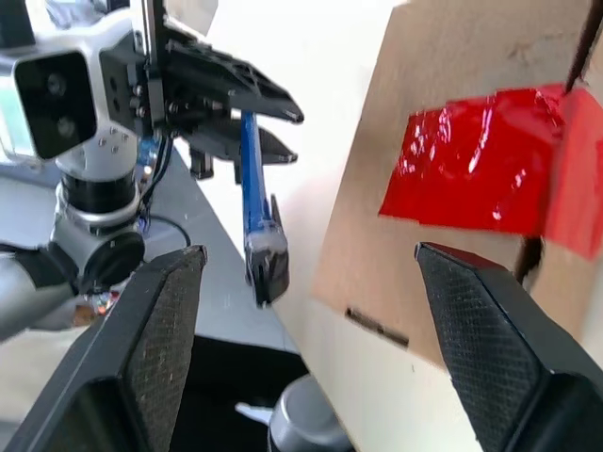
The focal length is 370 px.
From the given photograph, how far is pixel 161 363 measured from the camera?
0.068 m

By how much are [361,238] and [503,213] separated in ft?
0.206

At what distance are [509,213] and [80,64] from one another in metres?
0.179

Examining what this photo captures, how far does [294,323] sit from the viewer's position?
29.1 cm

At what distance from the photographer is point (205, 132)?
187mm

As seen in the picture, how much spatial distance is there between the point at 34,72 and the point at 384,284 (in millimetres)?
162

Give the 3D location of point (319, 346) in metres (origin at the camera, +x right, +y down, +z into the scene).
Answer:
(0.017, 0.088, 0.263)

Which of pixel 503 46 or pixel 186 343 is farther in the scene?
pixel 503 46

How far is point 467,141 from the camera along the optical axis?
0.130 m

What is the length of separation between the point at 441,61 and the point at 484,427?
0.440ft

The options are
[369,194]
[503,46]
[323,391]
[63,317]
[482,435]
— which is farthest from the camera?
[63,317]

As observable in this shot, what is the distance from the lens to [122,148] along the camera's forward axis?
261 millimetres

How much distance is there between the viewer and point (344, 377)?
0.783 ft

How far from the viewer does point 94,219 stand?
11.09 inches

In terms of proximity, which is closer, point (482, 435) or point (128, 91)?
point (482, 435)

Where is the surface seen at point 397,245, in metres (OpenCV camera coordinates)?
(0.040, 0.009, 0.147)

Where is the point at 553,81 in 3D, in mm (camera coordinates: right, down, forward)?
(79, -43, 112)

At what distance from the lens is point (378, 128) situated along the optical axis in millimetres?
172

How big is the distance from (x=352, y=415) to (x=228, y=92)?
0.199 m

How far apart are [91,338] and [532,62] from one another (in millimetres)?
144

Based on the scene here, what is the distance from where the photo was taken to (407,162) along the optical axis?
0.151 meters

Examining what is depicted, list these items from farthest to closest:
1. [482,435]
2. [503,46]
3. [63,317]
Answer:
1. [63,317]
2. [503,46]
3. [482,435]
